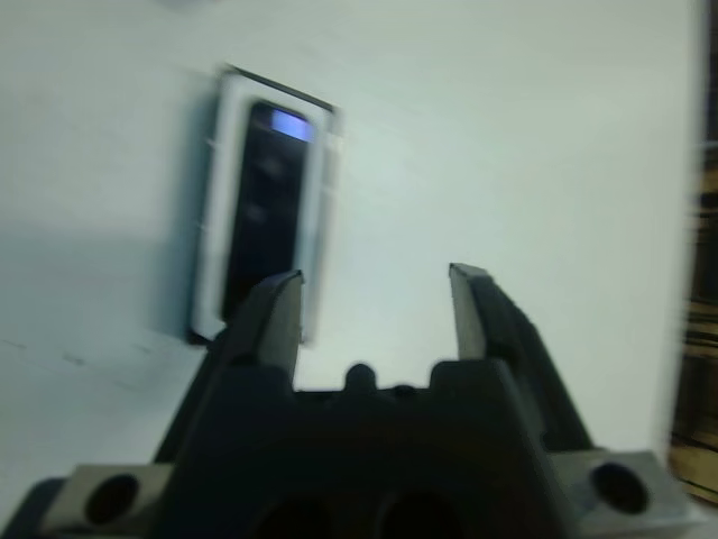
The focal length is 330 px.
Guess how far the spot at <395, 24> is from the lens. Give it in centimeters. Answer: 19.0 cm
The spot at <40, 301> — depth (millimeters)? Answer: 112 mm
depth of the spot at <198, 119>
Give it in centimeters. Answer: 13.7 cm
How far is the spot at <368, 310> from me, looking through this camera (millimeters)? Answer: 188 mm
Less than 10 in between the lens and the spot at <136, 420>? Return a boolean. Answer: true
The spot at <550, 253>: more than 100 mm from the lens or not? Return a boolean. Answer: true
